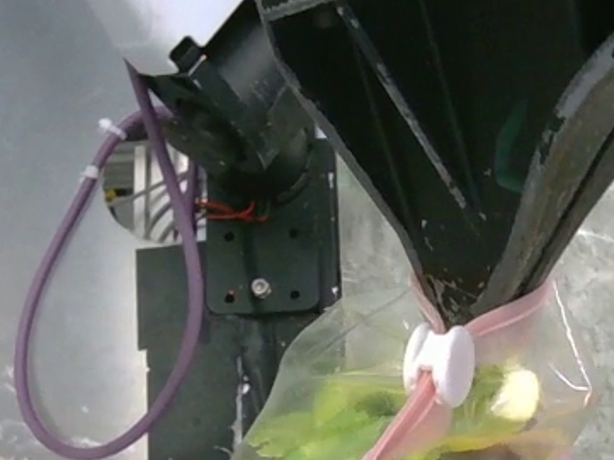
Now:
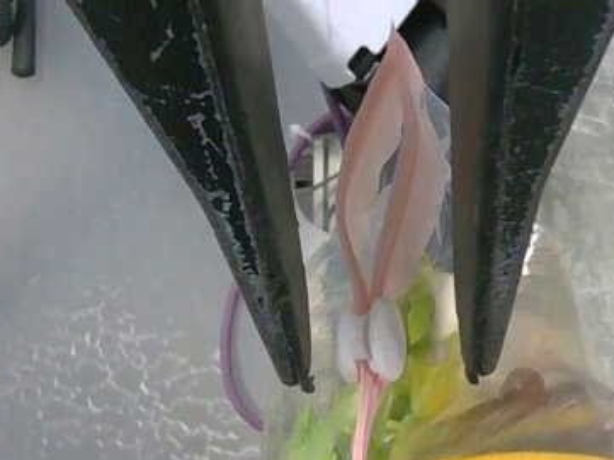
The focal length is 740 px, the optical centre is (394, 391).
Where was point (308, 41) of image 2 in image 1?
[118, 19]
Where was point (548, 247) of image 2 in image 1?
[377, 263]
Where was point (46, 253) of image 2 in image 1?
out of view
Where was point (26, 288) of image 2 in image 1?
out of view
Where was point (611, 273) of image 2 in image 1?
hidden
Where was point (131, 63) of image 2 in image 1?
moved
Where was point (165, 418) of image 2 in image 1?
out of view
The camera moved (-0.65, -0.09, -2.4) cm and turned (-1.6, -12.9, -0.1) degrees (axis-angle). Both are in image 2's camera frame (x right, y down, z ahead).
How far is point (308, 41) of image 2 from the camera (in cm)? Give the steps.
Same point in image 1: (118, 19)
Lens distortion: small
Corrected for the turn = (118, 19) rotated by (1.6, 12.9, 0.1) degrees = (294, 14)
Shift in y = 14 - 41 = -27 px
Pixels from centre = 14 - 391 = -377 px
Depth = (focal length * move down - pixels from centre * move ahead) / shift = (740 * (-0.09) - (-377) * (-2.4)) / (-27) = (-66.6 - 904.8) / (-27) = -971.4 / (-27) = 36.0 cm
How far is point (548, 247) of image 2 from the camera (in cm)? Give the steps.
Same point in image 1: (377, 263)
Lens distortion: small
Corrected for the turn = (377, 263) rotated by (1.6, 12.9, 0.1) degrees = (546, 239)
Shift in y = 239 - 247 = -8 px, too small to triangulate
Estimated depth ≈ 47.6 cm
